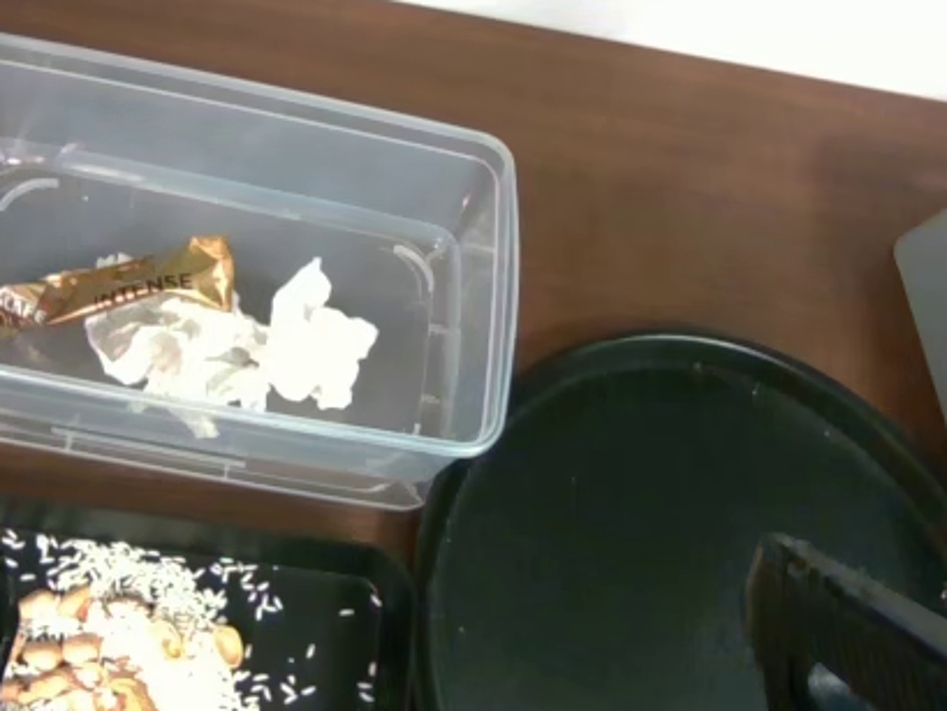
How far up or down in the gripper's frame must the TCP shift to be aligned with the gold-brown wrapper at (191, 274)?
3.4 inches down

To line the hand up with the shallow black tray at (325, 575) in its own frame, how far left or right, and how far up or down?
1.2 inches to the left and 8.9 inches down

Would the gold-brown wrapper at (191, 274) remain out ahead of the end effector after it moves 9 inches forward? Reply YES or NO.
YES

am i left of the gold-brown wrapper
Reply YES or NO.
NO

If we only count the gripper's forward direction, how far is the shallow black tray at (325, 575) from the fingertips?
8.7 inches

